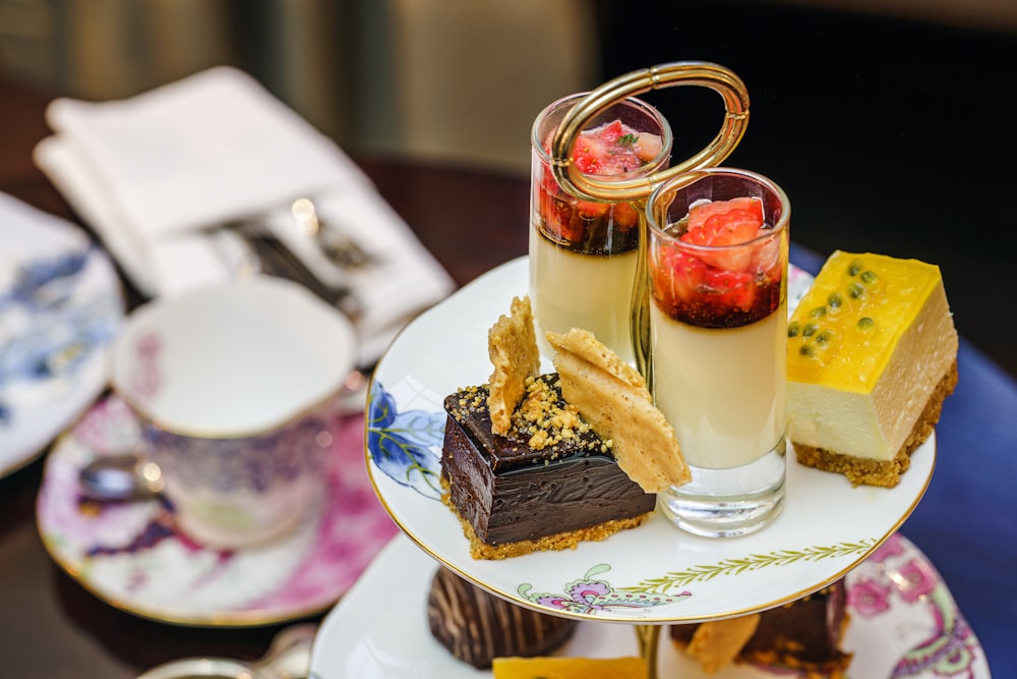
What is the distance between the camera and the shot glass dessert at (x=720, y=342) (meters)? A rough figure will do.
0.45 metres
What is the distance between the camera and the pink floral saucer at (x=189, y=568) (meters)? A rough figure will do.
0.67 metres
What is the distance between the camera and the spot at (x=823, y=519) (meters)? A rough figure will do.
0.48 metres
What is the distance between the camera and the white porcelain plate at (x=627, y=555) (meters)? A rough figure will do.
0.48 metres
What is the distance between the camera and the folded white napkin (meters)? A rough figure will do.
0.85 metres
What is the distance between the camera and the teacup at (x=237, y=403) (meters)? A rough figure will do.
0.74 metres
